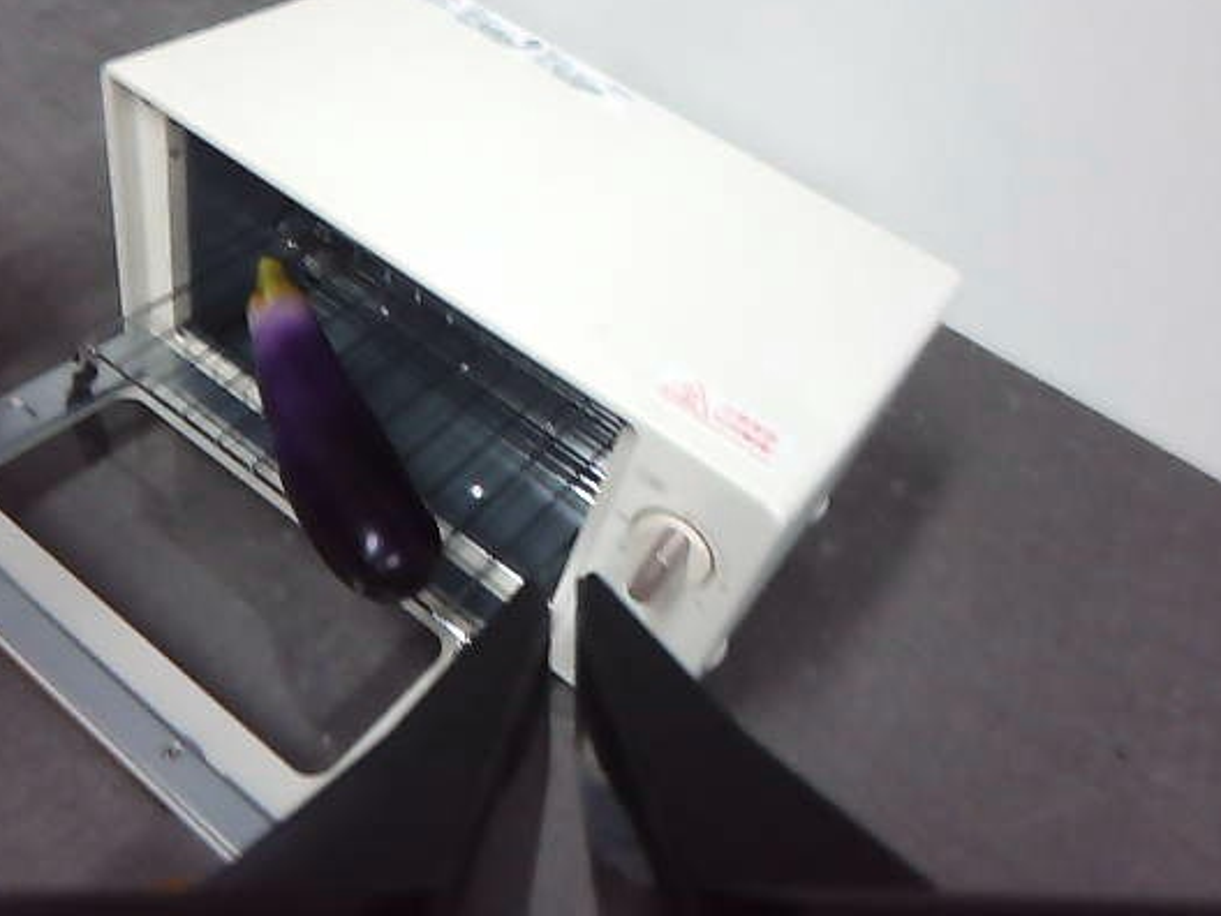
Query: The eggplant seen at x=336, y=442: how wide in m? Tell me briefly.
Result: 0.05 m or so.
Query: Could you tell me how far apart the eggplant seen at x=336, y=442 and the oven seen at x=565, y=202 really are in m? Tell me briefly.
Result: approx 0.15 m
Query: camera to the oven seen at x=565, y=202 distance pls
In m, please. Tell me briefly.
Result: About 0.47 m.
